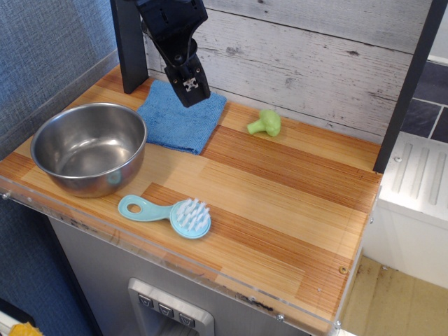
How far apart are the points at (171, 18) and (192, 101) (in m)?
0.074
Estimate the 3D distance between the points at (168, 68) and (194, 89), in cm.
3.5
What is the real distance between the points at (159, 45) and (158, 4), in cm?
3.1
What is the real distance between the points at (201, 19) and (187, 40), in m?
0.024
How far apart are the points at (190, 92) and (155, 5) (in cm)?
7.8
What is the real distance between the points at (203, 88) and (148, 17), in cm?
7.5
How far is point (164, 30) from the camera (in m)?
0.332
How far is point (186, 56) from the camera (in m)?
0.317
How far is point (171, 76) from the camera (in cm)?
33.3
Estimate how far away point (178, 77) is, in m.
0.336
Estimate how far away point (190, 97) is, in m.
0.368
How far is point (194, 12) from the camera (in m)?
0.330
